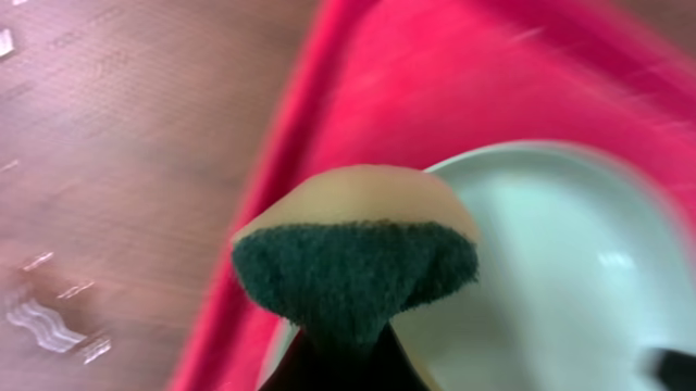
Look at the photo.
Viewed through the wrist-mounted camera, the red tray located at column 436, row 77 is displaced vertically from the gripper's boresight by 5.4 centimetres up.
The off-center distance of the red tray from the gripper centerline is 3.4 centimetres right.
Projected onto the approach axis, the distance from the fingertips to the red tray comes to 6.8 centimetres.
